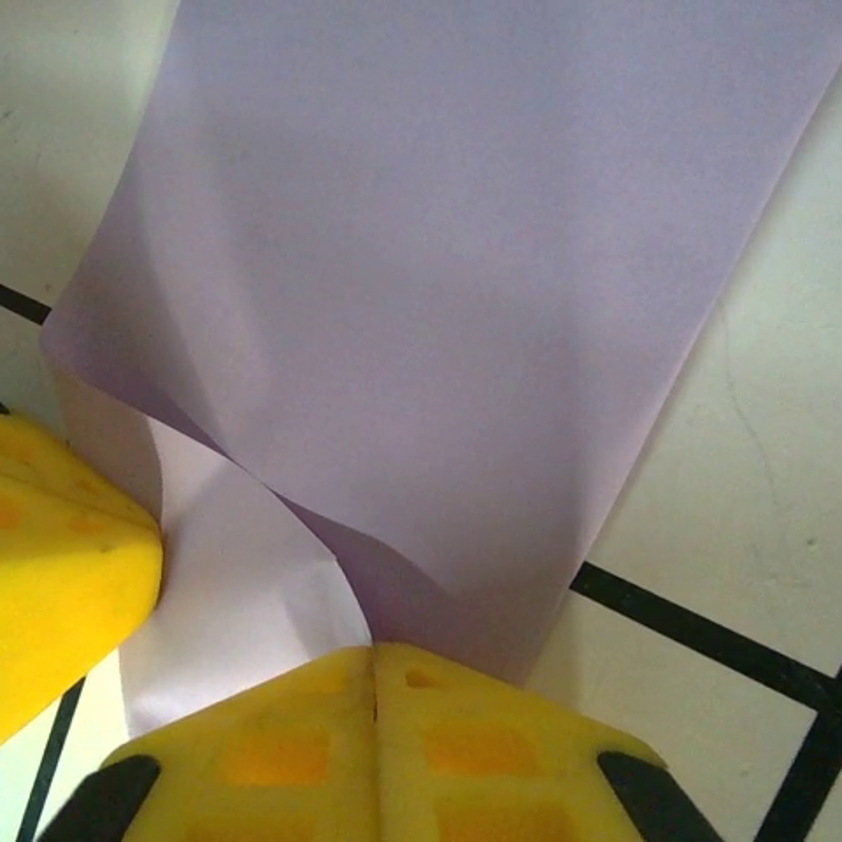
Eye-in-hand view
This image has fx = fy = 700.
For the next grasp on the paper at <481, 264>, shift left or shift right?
Right.
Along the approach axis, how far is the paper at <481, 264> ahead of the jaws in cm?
2.4 cm.
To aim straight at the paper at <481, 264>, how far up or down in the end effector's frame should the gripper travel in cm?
5.1 cm up.
